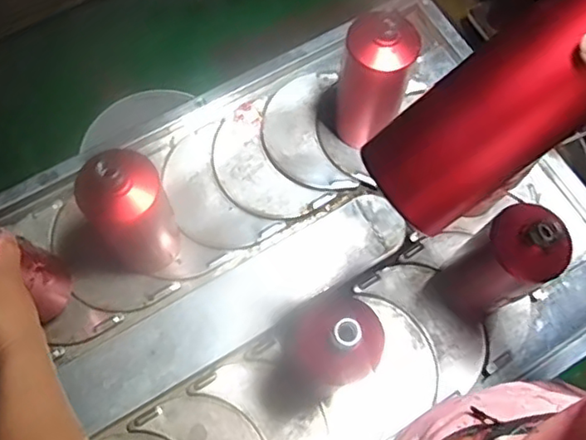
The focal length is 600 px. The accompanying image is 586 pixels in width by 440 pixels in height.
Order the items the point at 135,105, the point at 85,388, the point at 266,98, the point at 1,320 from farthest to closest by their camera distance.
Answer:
the point at 135,105 > the point at 266,98 > the point at 85,388 > the point at 1,320

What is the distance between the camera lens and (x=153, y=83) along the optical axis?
1840 millimetres

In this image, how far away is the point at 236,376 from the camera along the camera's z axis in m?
0.719

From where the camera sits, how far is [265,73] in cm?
87.0

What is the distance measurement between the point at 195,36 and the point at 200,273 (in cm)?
131.6

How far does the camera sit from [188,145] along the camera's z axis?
814 millimetres

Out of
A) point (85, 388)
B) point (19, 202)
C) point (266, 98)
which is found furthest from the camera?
point (266, 98)

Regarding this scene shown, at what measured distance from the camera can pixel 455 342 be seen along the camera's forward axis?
2.458 ft

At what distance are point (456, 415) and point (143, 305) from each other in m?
0.404

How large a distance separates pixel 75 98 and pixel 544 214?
4.834 ft

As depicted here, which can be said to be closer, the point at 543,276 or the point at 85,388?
the point at 543,276

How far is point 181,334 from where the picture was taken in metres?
0.721

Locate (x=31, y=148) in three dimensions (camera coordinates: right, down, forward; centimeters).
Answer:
(-75.2, -20.5, 171.4)

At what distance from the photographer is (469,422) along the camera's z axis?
1.592 feet

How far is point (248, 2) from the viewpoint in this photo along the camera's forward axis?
1.935 m

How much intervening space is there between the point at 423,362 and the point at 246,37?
1415 mm

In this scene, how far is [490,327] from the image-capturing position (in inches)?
29.74

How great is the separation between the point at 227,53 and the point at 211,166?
1.263 meters

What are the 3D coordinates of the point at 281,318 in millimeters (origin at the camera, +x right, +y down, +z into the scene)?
(-15, 121, 742)

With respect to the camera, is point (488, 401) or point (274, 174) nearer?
point (488, 401)

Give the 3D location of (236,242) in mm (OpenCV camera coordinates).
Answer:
(-74, 29, 776)

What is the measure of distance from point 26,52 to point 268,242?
121.0 centimetres

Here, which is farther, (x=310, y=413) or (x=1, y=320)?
(x=310, y=413)
